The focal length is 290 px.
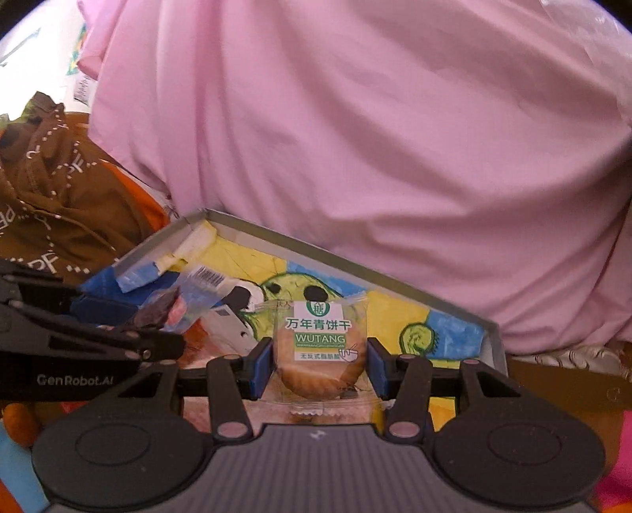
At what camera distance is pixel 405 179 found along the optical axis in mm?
257

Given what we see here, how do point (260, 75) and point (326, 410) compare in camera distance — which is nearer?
point (326, 410)

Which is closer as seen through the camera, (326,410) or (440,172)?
(326,410)

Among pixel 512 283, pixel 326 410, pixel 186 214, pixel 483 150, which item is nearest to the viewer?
pixel 326 410

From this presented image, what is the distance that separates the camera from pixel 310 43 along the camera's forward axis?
0.238 metres

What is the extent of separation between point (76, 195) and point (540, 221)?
471 mm

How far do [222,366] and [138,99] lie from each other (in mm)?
393

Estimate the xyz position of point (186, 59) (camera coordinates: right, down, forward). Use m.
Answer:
(-0.155, -0.251, 0.246)

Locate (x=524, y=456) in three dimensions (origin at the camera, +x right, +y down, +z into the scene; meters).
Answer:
(0.041, 0.036, 0.039)

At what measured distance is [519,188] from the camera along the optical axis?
0.736 feet

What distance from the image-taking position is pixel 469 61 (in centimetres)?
21.8

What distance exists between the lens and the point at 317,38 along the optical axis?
234 millimetres

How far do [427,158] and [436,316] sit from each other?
0.508ft

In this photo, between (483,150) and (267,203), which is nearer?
(483,150)

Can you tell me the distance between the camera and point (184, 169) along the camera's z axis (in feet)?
0.962

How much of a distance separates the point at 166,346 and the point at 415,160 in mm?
250

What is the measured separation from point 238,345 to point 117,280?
129mm

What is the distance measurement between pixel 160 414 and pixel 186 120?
1.062 feet

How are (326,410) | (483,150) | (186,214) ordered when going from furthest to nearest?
(186,214), (483,150), (326,410)

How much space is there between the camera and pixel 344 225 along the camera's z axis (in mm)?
277

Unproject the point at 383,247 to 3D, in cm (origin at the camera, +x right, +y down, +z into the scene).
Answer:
(6.3, -2.6, 27.9)

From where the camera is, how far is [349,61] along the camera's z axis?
0.239 metres

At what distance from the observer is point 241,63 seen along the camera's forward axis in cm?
25.6
